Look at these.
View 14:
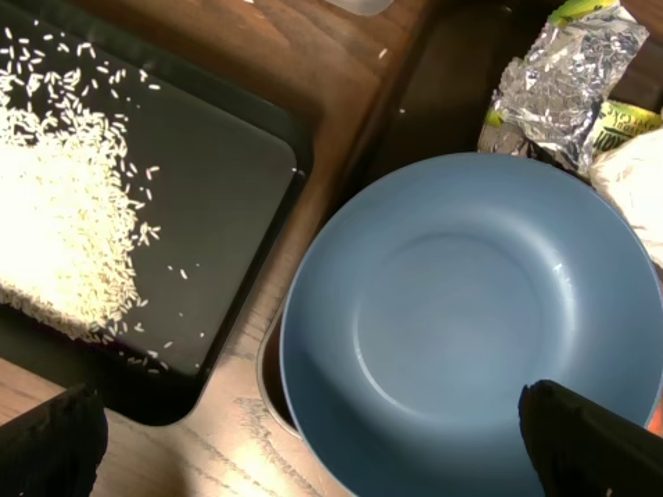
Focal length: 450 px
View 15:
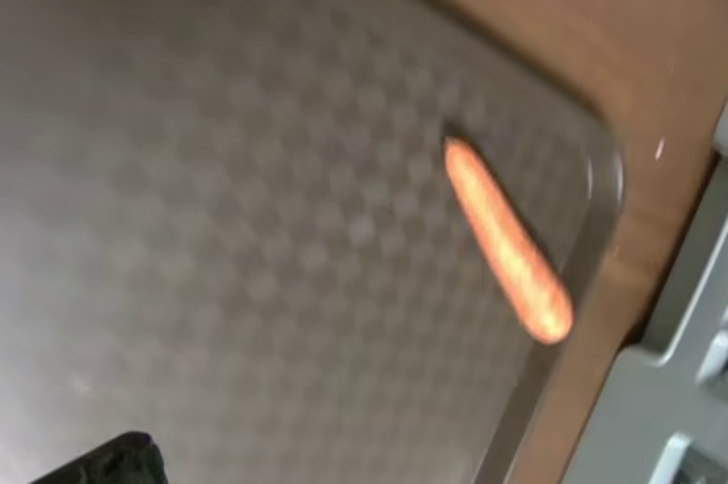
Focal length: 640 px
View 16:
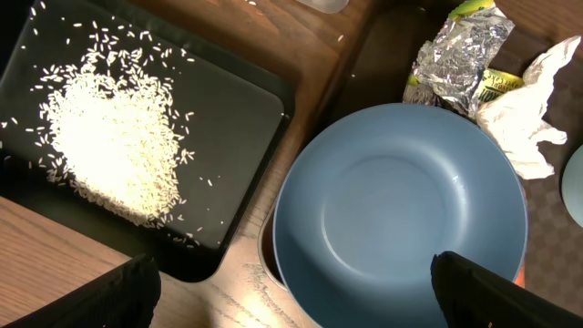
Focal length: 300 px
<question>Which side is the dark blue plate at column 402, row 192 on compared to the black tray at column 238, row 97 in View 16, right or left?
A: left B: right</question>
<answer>B</answer>
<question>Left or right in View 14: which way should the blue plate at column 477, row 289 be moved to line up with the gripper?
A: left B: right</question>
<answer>A</answer>
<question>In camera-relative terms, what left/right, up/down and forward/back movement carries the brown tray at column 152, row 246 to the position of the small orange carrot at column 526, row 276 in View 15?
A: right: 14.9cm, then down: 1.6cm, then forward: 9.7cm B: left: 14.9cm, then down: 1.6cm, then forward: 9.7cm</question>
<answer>A</answer>
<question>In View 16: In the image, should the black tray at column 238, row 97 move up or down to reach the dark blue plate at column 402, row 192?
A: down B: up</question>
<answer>A</answer>
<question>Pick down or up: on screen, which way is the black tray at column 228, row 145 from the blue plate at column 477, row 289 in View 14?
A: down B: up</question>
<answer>B</answer>
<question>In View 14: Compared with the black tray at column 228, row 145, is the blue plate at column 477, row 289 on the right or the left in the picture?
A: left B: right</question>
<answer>B</answer>
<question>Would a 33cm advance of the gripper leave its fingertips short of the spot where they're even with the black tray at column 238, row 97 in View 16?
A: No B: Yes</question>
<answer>A</answer>
